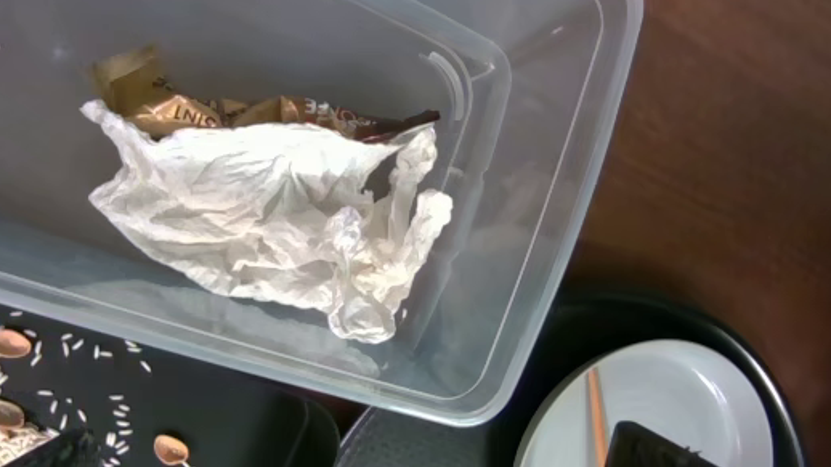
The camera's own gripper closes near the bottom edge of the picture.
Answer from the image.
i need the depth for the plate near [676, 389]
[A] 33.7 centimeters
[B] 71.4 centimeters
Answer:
A
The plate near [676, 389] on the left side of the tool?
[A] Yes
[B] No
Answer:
B
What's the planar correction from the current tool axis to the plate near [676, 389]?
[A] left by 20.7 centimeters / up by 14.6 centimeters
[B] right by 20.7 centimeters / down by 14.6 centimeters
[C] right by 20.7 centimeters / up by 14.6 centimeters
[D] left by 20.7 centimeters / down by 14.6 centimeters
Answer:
B
